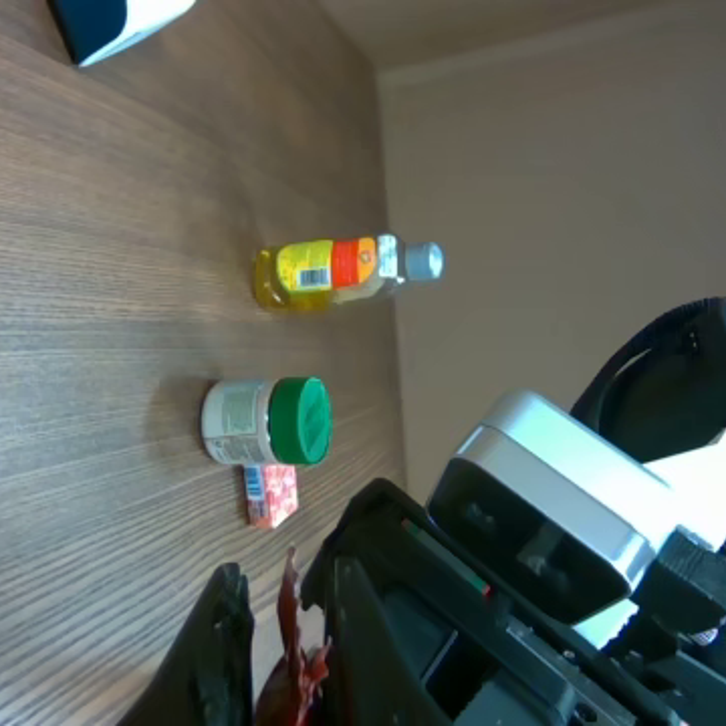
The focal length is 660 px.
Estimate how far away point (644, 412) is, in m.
0.20
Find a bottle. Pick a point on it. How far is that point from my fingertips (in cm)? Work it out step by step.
Where the fingertips would meet: pixel (282, 596), depth ≈ 9.5 cm
Bottle: pixel (313, 275), depth ≈ 56.0 cm
Ahead = object depth - fingertip depth = 56.0 - 9.5 = 46.5 cm
Right of the fingertips ≈ 2.2 cm
Down from the fingertips ≈ -11.0 cm
Distance = √(ahead² + right² + down²) = √(46.5² + 2.2² + (-11.0)²) = 47.8 cm
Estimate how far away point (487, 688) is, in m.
0.15
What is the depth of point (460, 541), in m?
0.16
